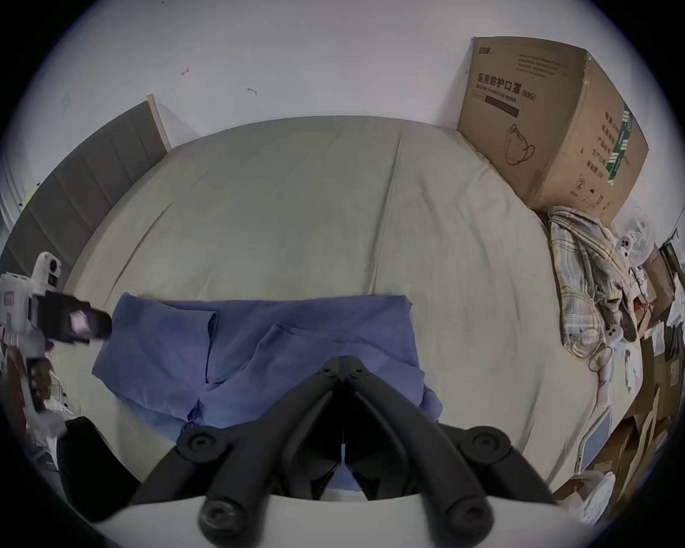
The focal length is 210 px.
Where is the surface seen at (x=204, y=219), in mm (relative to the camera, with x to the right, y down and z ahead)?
(-260, -103, 325)

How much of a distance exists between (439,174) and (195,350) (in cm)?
54.9

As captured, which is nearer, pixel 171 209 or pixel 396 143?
pixel 171 209

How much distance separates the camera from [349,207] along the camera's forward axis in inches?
12.84

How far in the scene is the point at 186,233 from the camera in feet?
1.01

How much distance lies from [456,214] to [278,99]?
34.29 inches

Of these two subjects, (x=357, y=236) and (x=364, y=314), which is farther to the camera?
(x=357, y=236)

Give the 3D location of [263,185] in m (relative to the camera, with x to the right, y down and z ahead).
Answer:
(-0.162, -0.179, 0.375)

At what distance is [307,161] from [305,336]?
1.320ft

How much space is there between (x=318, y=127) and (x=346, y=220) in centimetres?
52.2

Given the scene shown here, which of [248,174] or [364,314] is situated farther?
[248,174]

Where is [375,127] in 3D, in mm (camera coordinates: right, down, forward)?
(114, -508, 594)

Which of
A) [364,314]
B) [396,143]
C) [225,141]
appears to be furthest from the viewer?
[225,141]

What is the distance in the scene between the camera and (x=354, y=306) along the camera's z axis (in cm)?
22.0

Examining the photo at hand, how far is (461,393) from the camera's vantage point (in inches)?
6.65

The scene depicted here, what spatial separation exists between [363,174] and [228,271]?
31.1 cm

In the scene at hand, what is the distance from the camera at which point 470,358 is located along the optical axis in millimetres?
189

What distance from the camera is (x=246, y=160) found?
45.6 centimetres

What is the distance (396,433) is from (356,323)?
15.6cm

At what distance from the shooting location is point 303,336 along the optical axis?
20.0 cm

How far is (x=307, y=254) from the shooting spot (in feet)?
0.89

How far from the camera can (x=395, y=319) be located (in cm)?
20.6

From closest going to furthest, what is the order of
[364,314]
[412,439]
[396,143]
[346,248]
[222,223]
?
1. [412,439]
2. [364,314]
3. [346,248]
4. [222,223]
5. [396,143]
